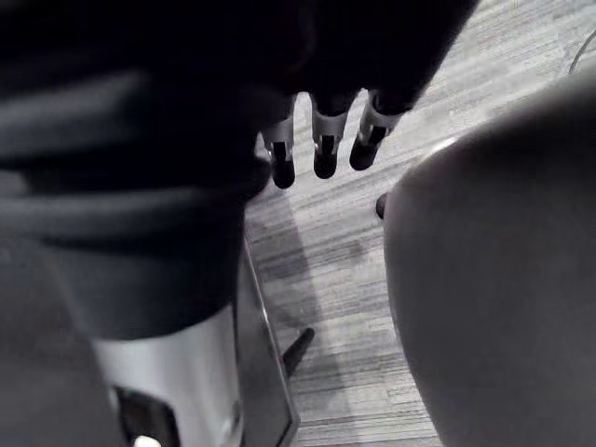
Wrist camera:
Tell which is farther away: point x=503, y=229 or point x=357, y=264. point x=357, y=264
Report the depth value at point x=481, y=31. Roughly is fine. 20 inches
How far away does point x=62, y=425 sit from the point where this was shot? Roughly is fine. 7 inches
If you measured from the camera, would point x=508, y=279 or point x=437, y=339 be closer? point x=508, y=279
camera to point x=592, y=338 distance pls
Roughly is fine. 3 inches
